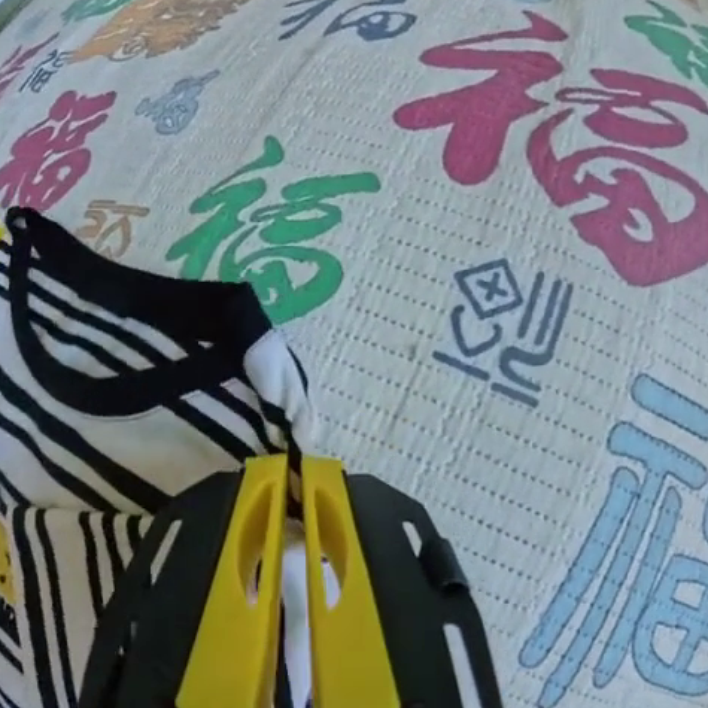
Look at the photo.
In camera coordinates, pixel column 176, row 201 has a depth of 20.5 cm.
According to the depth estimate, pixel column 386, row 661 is 5.6 cm from the camera.
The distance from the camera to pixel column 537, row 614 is 13.2 cm.
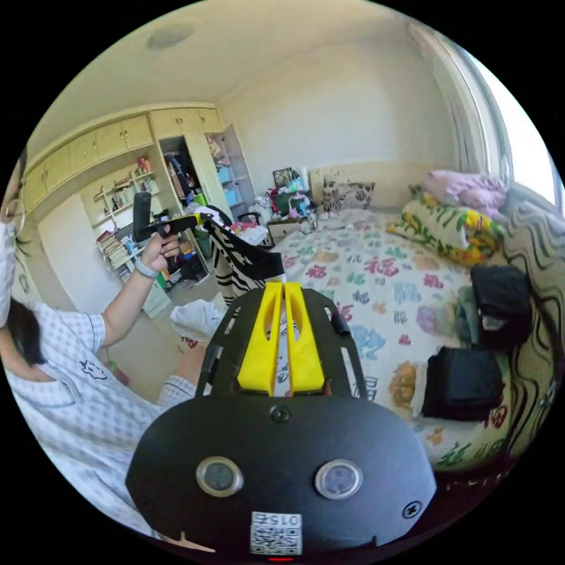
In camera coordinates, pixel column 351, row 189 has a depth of 138.2 cm.
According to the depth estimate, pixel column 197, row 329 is 58.5 cm from the camera.
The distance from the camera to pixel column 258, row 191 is 221.2 cm.
